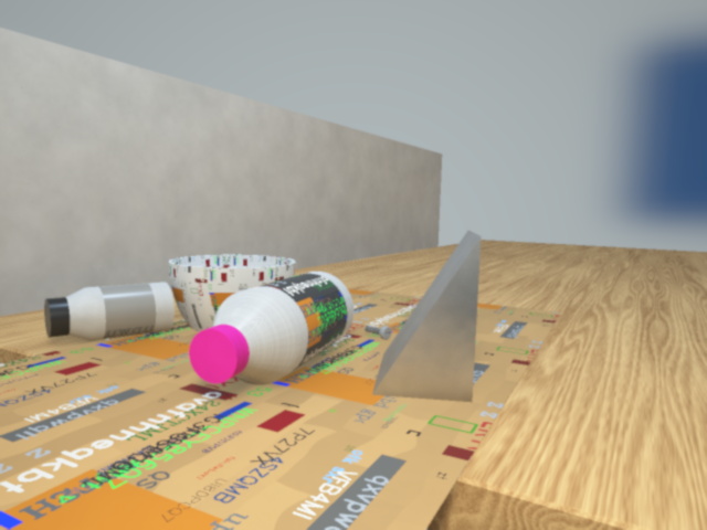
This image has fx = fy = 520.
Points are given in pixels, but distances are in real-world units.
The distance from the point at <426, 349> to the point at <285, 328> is 8.4 cm.
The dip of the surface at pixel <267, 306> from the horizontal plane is 42 deg.
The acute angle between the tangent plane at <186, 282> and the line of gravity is 6 deg.
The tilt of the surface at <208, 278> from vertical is 4 deg.
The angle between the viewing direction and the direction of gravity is 83 deg.
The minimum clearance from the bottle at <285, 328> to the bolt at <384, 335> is 4.1 cm.
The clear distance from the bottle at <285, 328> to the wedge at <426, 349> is 3.3 cm.
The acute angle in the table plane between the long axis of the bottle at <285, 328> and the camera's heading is 19 deg.
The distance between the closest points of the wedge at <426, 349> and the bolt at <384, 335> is 4.0 cm.
